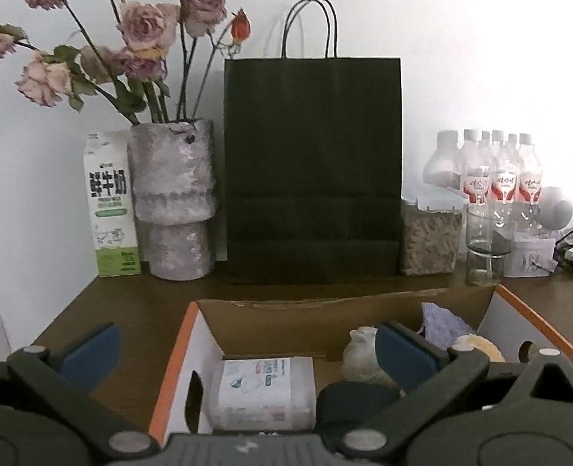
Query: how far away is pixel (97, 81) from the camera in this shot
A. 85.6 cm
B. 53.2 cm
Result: B
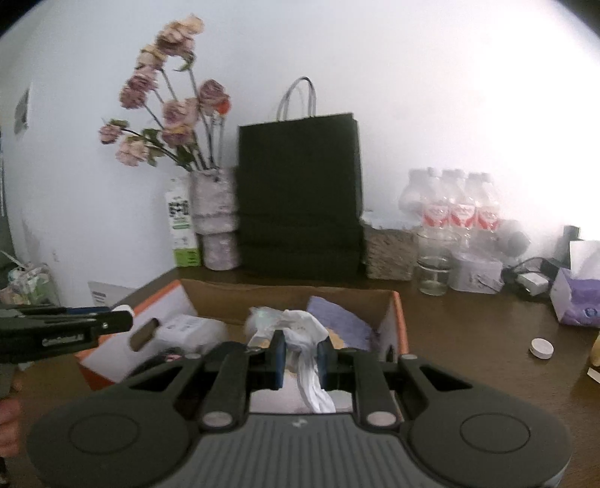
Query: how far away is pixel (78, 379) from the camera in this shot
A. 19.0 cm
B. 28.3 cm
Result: B
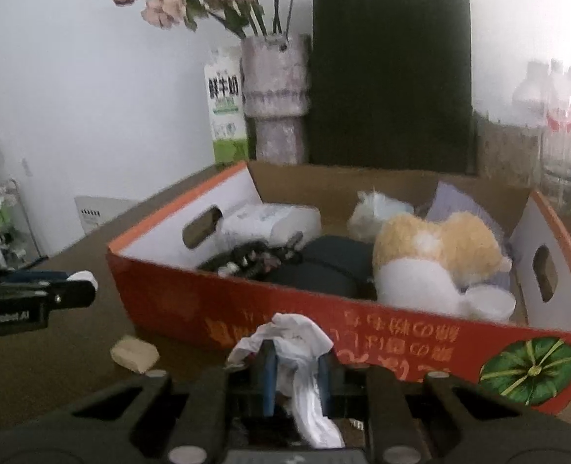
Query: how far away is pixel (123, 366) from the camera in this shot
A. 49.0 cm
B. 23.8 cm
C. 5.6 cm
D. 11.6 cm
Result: B
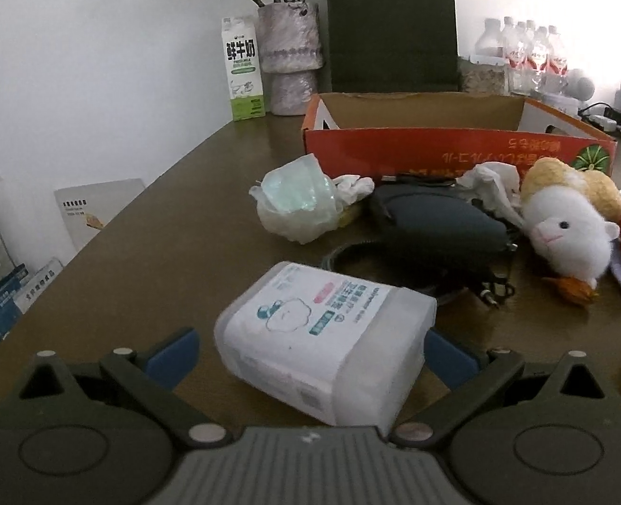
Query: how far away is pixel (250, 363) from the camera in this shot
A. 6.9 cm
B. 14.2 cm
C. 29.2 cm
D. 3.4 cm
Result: B
